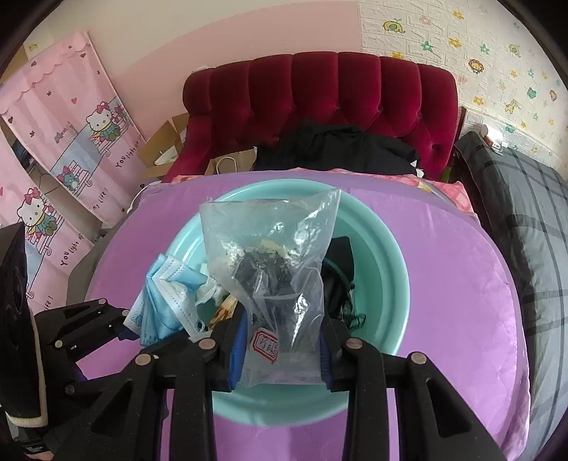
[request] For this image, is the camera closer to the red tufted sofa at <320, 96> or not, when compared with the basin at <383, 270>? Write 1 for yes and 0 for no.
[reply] 0
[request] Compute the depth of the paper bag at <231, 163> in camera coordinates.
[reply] Approximately 0.874 meters.
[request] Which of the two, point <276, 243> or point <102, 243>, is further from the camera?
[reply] I'd go with point <102, 243>.
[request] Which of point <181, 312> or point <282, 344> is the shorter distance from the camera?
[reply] The closer one is point <282, 344>.
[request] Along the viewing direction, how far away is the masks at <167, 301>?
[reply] I'd say 0.124 meters.
